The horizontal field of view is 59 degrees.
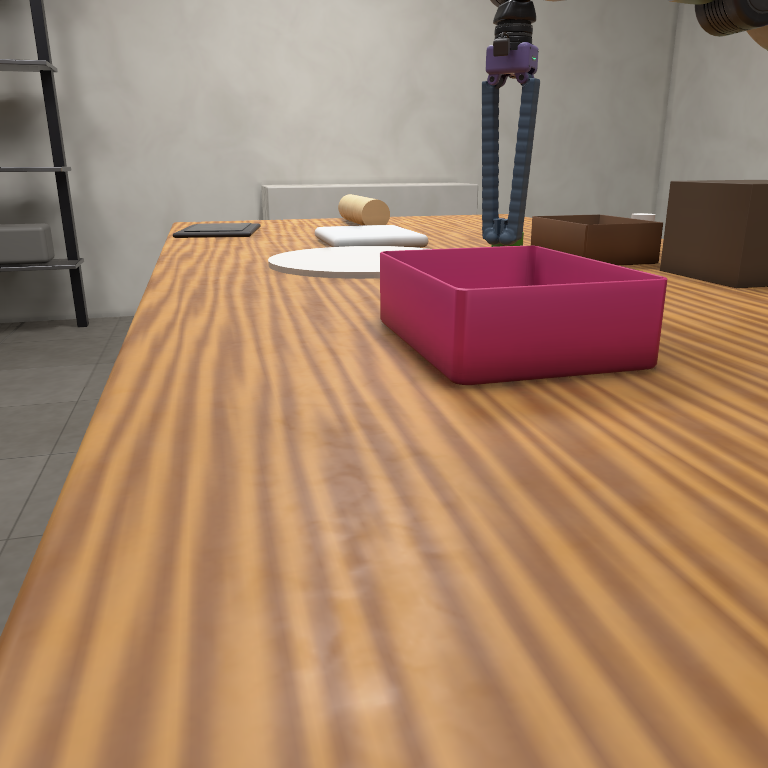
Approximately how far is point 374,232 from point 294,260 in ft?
1.422

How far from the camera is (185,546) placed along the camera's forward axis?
40.6cm

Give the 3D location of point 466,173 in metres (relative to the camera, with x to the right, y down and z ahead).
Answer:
(0.600, -1.532, 4.962)

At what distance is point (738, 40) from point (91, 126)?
13.826 feet

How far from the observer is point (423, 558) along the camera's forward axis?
1.289ft

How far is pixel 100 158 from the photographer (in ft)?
14.227

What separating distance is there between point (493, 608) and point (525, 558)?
53 mm

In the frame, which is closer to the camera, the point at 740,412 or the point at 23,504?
the point at 740,412

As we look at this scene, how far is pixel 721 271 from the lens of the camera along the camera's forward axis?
4.100 feet

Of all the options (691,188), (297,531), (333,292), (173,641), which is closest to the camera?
(173,641)

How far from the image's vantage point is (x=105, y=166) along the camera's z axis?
14.295 ft

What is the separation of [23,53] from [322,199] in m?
1.952

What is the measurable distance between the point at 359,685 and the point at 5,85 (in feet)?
15.809

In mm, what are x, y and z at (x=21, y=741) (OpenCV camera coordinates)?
(-143, 141, 270)

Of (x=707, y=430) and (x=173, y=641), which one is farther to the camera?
(x=707, y=430)

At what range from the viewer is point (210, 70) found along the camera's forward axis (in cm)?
434.5

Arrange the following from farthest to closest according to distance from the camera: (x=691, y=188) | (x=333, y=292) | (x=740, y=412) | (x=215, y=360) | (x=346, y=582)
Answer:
(x=691, y=188), (x=333, y=292), (x=215, y=360), (x=740, y=412), (x=346, y=582)

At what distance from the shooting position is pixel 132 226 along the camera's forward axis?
4.503 m

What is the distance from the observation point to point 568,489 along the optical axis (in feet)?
1.557

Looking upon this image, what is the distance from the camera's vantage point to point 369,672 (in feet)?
1.001

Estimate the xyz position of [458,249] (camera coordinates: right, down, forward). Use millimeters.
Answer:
(107, -193, 977)

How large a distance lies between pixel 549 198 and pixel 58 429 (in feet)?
12.805

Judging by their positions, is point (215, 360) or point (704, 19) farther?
point (704, 19)
